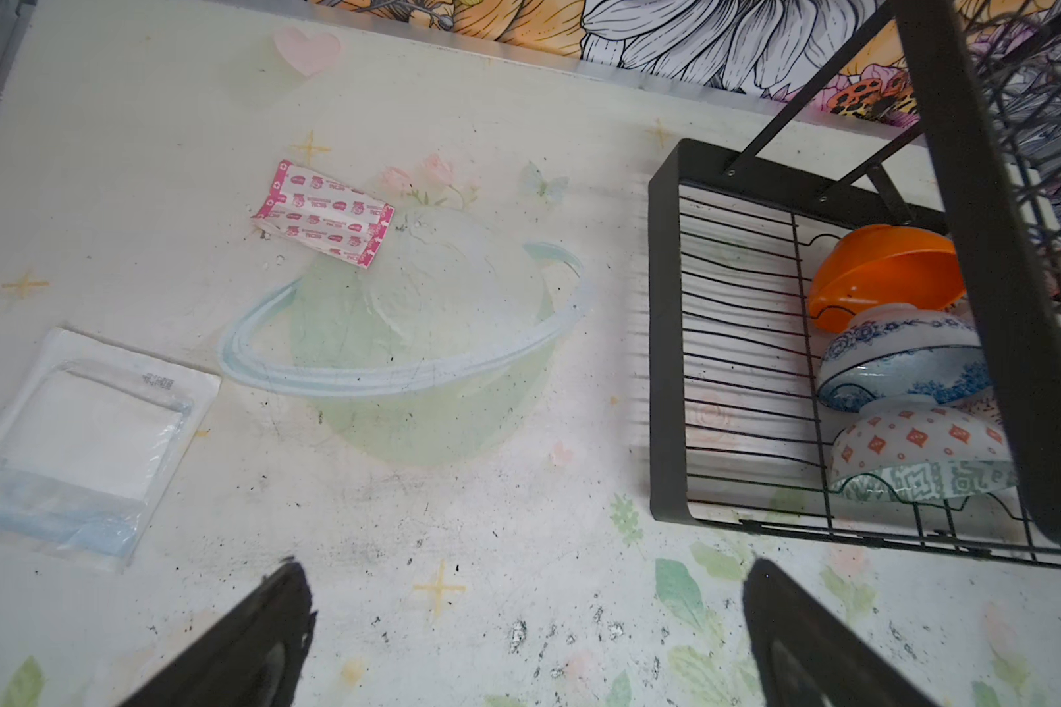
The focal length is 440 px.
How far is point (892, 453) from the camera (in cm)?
31.5
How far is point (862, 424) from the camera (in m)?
0.35
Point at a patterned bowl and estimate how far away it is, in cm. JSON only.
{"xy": [903, 349], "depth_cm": 32.1}
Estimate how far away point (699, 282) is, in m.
0.41
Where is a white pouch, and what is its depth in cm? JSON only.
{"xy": [68, 473], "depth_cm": 25.9}
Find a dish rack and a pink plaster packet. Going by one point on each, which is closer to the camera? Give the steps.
Dish rack: pixel (749, 221), depth ≈ 43.2 cm
Pink plaster packet: pixel (315, 210), depth ≈ 34.1 cm
Comparison: 34.1 < 43.2
Closer to the camera: pink plaster packet
